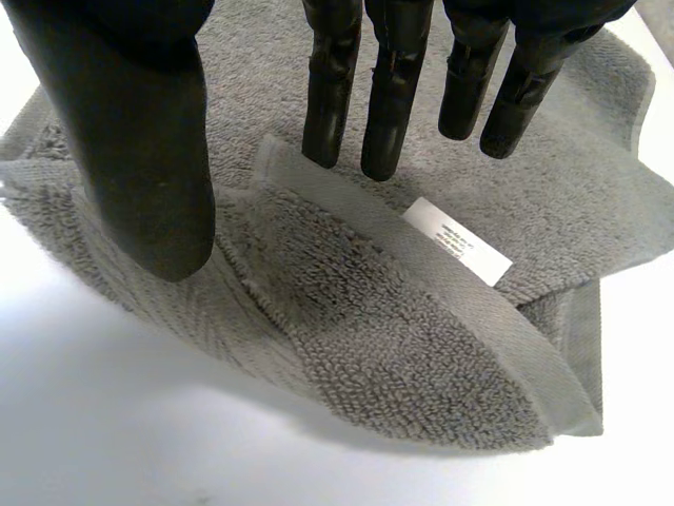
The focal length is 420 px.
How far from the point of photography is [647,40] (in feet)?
2.015

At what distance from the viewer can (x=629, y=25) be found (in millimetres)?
609

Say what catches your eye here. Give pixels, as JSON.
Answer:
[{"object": "white label", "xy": [457, 239]}]
